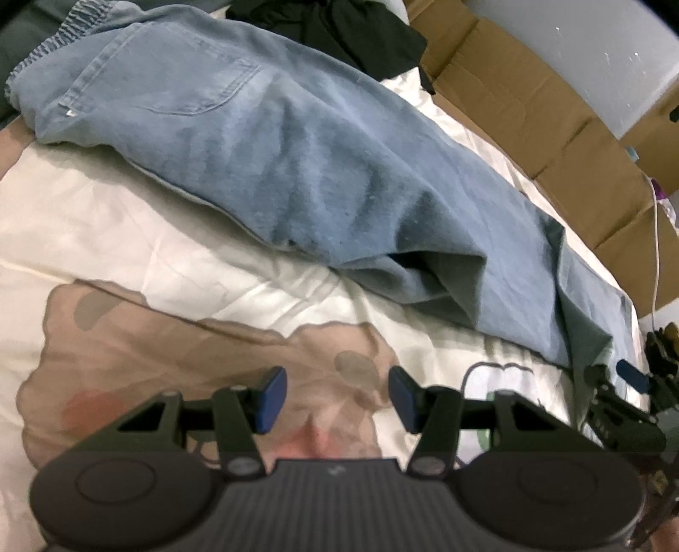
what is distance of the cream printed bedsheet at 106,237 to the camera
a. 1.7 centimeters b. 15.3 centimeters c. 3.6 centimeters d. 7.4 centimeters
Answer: b. 15.3 centimeters
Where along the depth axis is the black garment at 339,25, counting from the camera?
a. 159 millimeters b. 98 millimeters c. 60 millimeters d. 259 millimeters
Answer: d. 259 millimeters
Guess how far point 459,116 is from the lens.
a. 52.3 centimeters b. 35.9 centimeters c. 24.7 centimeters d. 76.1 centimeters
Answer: a. 52.3 centimeters
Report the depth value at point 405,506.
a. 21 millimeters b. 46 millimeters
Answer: b. 46 millimeters
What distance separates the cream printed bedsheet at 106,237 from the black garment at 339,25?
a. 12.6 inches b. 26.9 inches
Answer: a. 12.6 inches
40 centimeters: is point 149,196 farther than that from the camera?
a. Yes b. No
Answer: b. No
